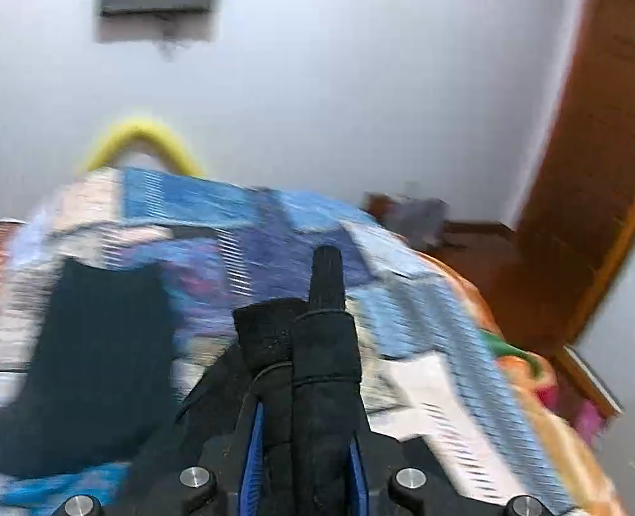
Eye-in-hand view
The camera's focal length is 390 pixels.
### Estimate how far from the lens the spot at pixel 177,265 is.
Close to 22.1 inches.

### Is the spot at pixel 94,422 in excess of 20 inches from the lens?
No.

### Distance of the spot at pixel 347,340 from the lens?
Maybe 4.4 inches.

